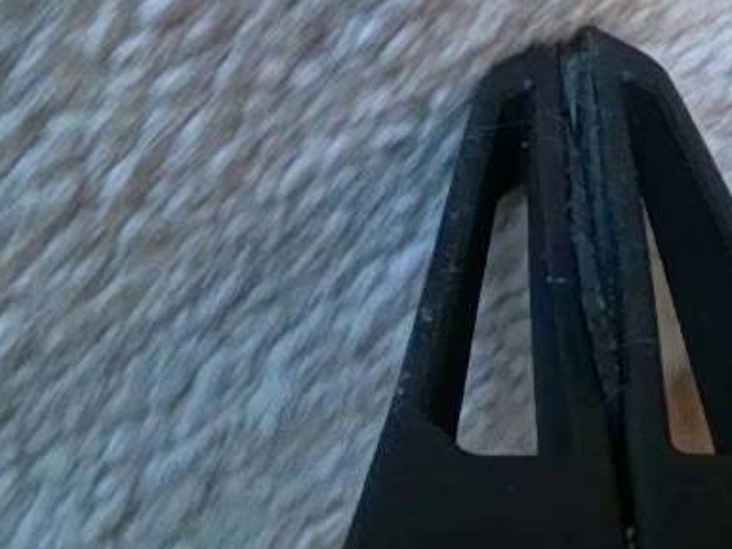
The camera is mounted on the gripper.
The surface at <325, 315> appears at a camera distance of 13.2 cm.
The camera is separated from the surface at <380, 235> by 13.0 cm.
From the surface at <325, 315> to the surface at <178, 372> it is 1.6 cm.
